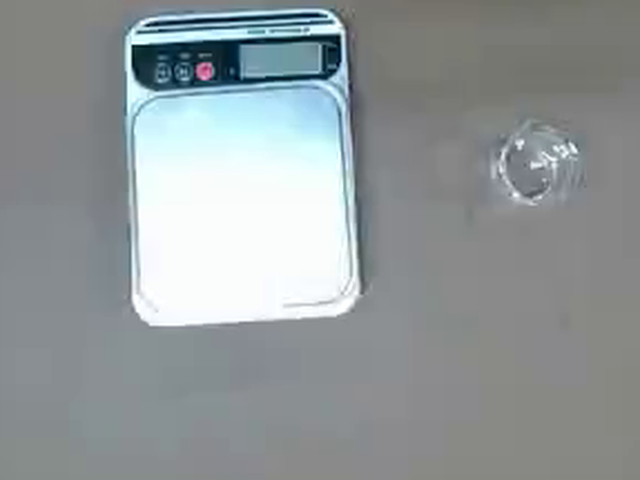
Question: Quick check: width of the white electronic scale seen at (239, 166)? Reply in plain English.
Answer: The white electronic scale seen at (239, 166) measures 15 cm across.

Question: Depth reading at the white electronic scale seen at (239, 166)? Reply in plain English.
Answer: The z-distance from the camera to the white electronic scale seen at (239, 166) is 56 cm.

